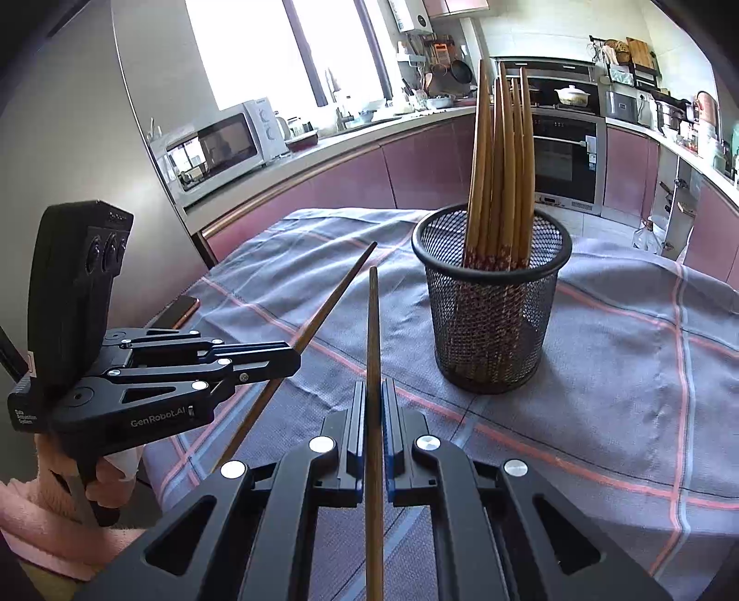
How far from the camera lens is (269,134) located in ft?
2.517

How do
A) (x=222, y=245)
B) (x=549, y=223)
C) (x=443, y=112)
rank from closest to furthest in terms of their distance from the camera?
(x=549, y=223) → (x=222, y=245) → (x=443, y=112)

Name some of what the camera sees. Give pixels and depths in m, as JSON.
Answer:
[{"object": "microwave", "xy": [217, 143], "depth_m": 0.659}, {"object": "holder", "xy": [494, 319], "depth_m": 0.131}, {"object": "dark phone", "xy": [178, 309], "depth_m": 0.361}]

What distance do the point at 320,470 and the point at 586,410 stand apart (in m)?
0.169

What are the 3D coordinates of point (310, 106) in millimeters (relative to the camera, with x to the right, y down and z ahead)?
(-364, -1273, 1312)

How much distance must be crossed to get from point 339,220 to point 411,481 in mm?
407

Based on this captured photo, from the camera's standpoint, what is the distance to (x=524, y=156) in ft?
0.445

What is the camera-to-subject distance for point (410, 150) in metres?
1.060

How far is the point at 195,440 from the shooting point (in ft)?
0.646

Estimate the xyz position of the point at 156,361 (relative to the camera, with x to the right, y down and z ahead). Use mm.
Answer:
(-132, 26, 136)

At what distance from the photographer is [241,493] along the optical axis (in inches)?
2.29

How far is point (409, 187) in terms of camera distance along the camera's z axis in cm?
113.1

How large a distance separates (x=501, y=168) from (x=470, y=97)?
7.629 ft

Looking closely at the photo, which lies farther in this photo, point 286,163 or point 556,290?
point 286,163

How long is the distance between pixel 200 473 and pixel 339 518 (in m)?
0.123

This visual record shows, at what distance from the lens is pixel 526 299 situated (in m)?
0.120

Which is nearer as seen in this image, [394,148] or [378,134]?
[378,134]

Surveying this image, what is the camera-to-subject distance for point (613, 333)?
0.168m
